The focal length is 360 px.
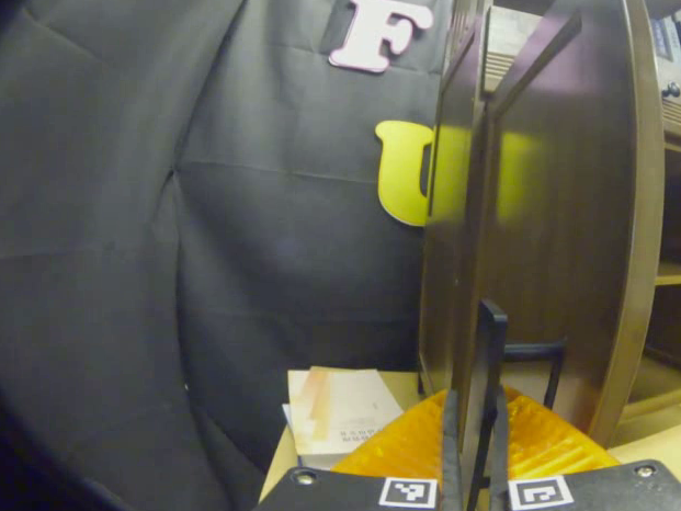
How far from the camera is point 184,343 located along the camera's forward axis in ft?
2.76

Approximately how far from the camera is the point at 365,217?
34.83 inches

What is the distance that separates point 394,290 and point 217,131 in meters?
0.66

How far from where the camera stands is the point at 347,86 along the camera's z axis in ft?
2.84

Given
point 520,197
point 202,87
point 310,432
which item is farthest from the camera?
point 202,87

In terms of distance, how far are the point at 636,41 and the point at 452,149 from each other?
385mm

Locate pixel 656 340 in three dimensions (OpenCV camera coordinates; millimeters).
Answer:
(750, 284, 588)

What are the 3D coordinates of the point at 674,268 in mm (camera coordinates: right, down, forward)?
(607, 51, 431)

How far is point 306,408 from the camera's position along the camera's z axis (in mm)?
533

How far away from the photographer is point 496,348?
10.6 cm

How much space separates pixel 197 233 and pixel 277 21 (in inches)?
27.90

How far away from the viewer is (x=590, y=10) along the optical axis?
4.30 inches

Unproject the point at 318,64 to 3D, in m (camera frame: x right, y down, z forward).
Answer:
(-0.107, -0.590, 0.855)

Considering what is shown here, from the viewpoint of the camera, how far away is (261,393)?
0.89 meters

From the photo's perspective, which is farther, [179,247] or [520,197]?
[179,247]

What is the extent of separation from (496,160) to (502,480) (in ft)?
1.03

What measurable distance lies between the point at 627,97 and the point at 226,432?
115.6 cm

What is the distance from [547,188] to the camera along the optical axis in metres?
0.18

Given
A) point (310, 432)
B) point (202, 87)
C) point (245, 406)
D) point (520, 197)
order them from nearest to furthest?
1. point (520, 197)
2. point (310, 432)
3. point (202, 87)
4. point (245, 406)

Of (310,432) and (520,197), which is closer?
(520,197)

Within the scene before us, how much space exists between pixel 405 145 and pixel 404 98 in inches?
6.35

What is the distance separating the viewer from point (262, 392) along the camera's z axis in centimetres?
89.1
